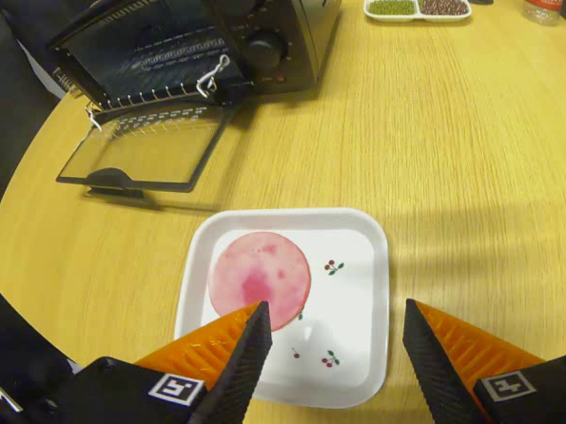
The distance from the camera to the food at pixel (260, 274) is 0.23 m.
Measured point to point, point (165, 337) and the worktop at pixel (485, 147) are 0.32 m apart.
The worktop at pixel (485, 147) is at a depth of 0.21 m.
Point (446, 183) has a depth from the camera of 0.21 m.
From the camera's viewpoint, the farther of point (307, 179) and point (81, 257) is point (81, 257).
Point (162, 328) sits 0.24 m from the camera.
The actual distance between the food at pixel (260, 274) and point (162, 328) is close to 0.11 m.
